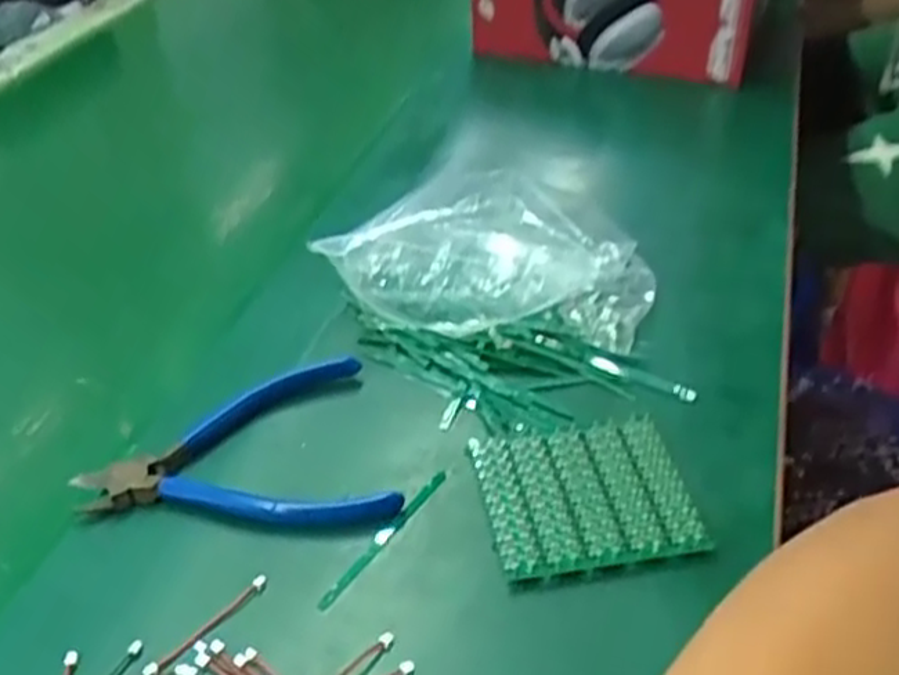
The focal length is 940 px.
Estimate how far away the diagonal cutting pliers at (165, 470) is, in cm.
44.4
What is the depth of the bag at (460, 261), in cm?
51.5
